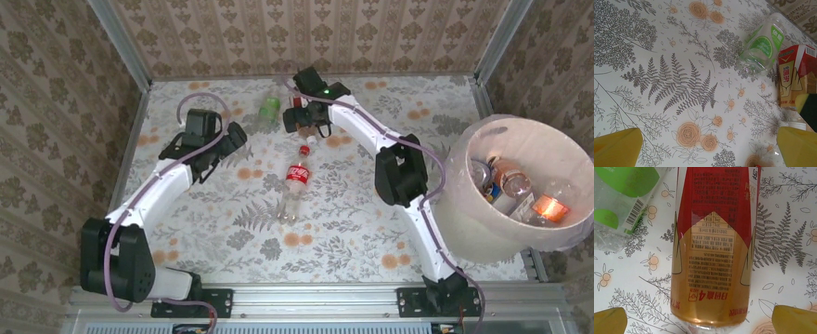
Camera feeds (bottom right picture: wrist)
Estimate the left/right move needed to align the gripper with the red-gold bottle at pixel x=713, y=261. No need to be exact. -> Approximately 1 cm right.
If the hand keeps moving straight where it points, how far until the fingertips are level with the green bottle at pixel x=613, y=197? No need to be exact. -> Looks like 6 cm.
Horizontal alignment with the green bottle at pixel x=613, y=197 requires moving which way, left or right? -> My answer: left.
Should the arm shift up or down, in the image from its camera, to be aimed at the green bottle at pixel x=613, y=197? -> Up, in the image.
